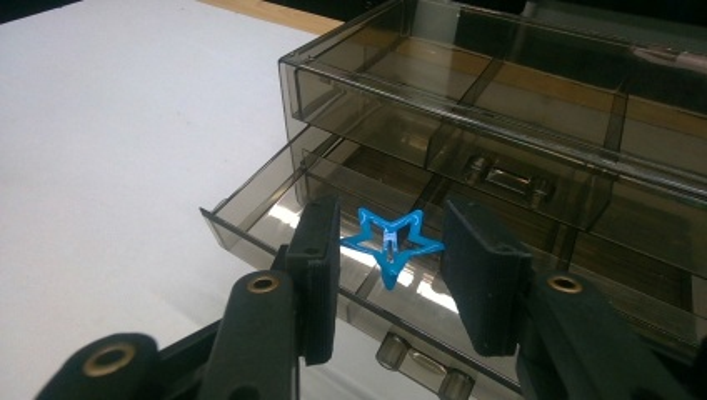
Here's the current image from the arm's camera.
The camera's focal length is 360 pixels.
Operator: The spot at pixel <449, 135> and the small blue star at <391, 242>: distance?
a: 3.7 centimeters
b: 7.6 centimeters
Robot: b
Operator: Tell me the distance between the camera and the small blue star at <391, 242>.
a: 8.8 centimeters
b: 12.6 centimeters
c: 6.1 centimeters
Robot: a
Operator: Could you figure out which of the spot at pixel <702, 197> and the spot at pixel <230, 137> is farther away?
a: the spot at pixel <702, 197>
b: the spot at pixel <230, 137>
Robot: b
